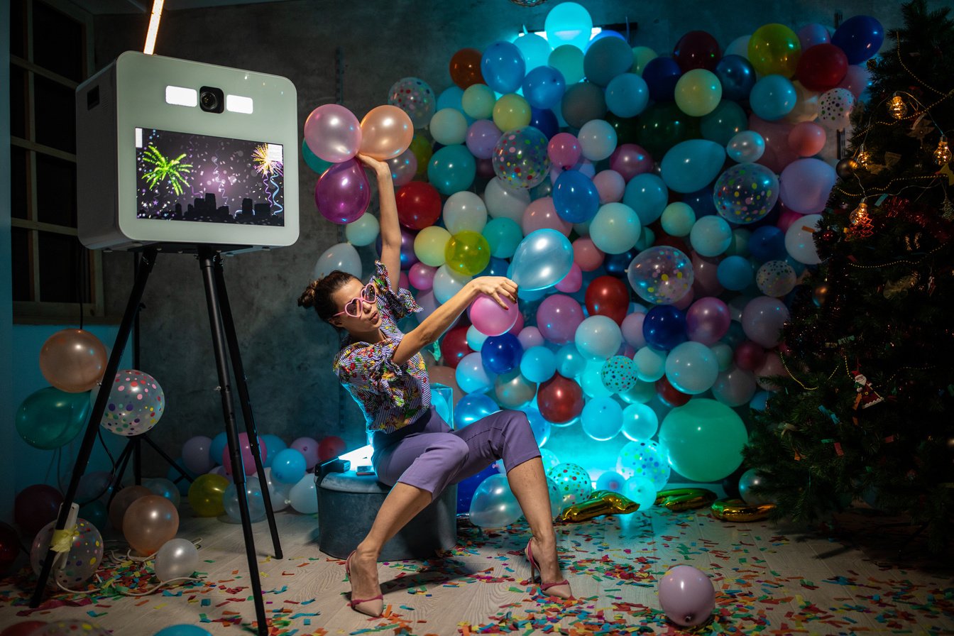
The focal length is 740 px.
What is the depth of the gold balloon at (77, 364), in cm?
258.6
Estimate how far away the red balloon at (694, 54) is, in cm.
331.6
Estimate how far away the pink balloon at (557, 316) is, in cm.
343.2
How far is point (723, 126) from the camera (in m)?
3.307
